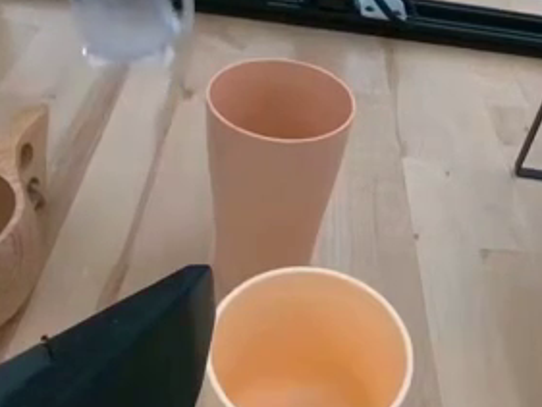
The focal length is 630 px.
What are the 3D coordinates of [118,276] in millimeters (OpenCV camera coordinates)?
(-90, 44, 393)

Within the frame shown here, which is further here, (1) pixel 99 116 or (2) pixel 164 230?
(1) pixel 99 116

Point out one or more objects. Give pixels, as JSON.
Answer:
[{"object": "glass", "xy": [126, 4]}]

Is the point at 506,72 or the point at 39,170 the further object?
the point at 506,72

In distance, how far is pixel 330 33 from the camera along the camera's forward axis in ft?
2.155

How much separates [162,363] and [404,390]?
0.172 metres

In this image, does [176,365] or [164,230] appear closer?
[176,365]

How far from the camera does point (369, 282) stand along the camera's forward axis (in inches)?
15.90

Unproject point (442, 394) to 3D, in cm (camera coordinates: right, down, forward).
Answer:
(9.7, 10.8, 34.6)

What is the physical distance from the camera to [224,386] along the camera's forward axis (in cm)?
29.4

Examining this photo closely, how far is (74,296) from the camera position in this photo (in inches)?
14.93

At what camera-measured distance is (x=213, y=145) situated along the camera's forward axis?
0.323 metres

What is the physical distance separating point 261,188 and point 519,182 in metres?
0.275

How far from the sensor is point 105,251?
40.8 cm

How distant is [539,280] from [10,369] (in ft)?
1.337

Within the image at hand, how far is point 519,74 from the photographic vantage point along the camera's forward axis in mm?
634

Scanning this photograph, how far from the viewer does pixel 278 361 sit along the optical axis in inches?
12.49

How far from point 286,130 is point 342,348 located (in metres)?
0.131
